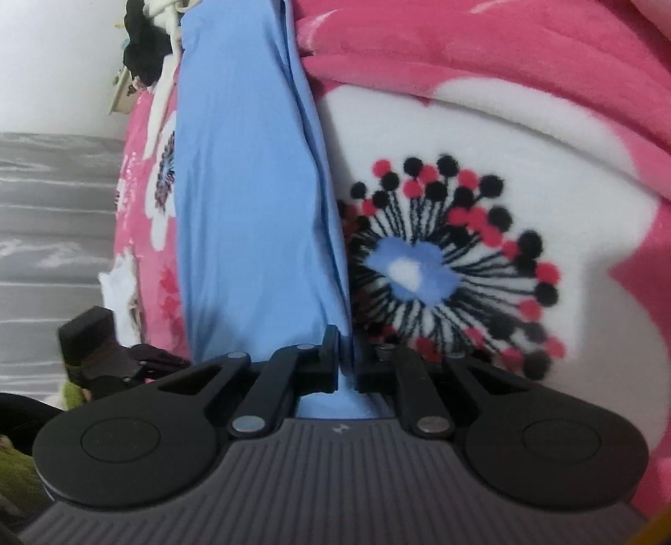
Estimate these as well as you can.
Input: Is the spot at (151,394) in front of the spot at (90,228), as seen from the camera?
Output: Yes
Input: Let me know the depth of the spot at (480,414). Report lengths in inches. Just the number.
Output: 2.4
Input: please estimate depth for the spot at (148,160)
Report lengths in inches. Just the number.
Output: 18.3
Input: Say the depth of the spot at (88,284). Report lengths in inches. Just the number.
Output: 47.4
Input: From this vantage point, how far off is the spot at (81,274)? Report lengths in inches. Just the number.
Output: 46.6
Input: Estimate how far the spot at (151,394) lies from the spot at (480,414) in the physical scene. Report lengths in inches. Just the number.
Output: 3.1
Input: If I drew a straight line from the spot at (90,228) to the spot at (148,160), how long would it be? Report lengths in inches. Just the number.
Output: 49.4
